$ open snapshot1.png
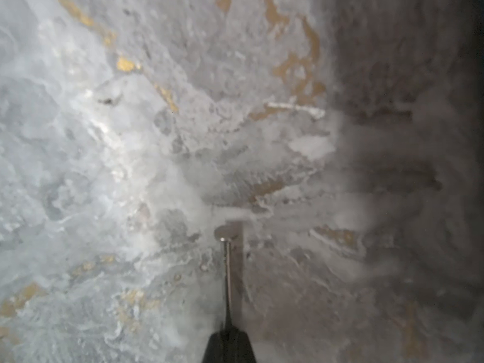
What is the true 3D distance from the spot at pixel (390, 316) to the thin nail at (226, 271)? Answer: roughly 5.7 centimetres
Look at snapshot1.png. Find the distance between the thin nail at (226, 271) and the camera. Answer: roughly 8.8 centimetres
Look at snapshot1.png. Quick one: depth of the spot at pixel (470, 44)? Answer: roughly 6.8 centimetres
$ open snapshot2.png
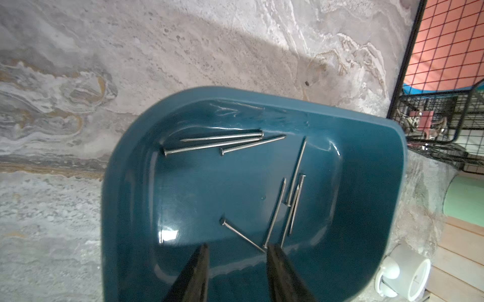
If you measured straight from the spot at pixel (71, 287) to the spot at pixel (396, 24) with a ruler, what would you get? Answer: roughly 42.2 centimetres
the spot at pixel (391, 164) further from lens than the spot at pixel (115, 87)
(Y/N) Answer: Y
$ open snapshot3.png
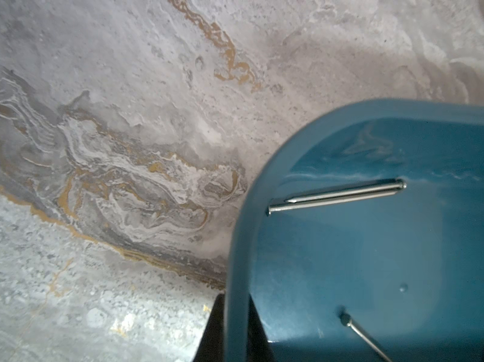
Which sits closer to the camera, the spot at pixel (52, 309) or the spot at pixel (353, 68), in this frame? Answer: the spot at pixel (52, 309)
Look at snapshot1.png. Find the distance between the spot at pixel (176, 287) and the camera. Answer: roughly 8.9 centimetres
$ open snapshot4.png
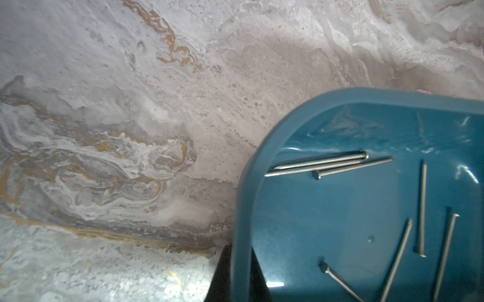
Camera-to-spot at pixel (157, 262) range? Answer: roughly 10.5 centimetres
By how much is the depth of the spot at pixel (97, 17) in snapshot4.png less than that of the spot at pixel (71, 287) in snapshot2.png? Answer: 2.3 centimetres
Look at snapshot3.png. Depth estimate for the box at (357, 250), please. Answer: roughly 12.4 centimetres
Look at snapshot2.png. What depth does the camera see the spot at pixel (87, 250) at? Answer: roughly 12.2 centimetres
